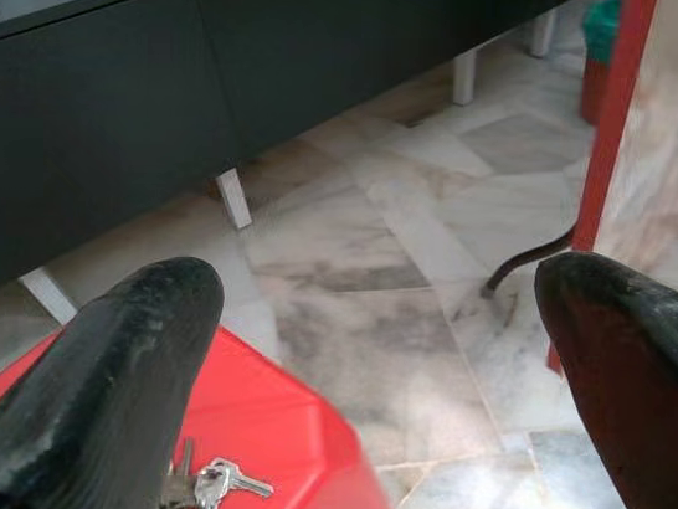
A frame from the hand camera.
Tell me the distance from the viewpoint to the spot at pixel (314,346). Report lengths in centimetres. Format: JSON
Answer: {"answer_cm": 91.4}
In this picture, how far from the camera is the spot at pixel (615,173) in centimetres? Format: JSON
Answer: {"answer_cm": 38.2}
Now determine: the spot at pixel (414,276) or the spot at pixel (354,463), which is farther from the camera? Format: JSON
Answer: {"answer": "spot at pixel (414,276)"}
Could you check if the spot at pixel (179,481) is closer to the camera than 10 centimeters? Format: JSON
Answer: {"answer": false}
Which one is more distant from the lens: the spot at pixel (592,21) or the spot at pixel (338,322)? Format: JSON
Answer: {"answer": "spot at pixel (592,21)"}
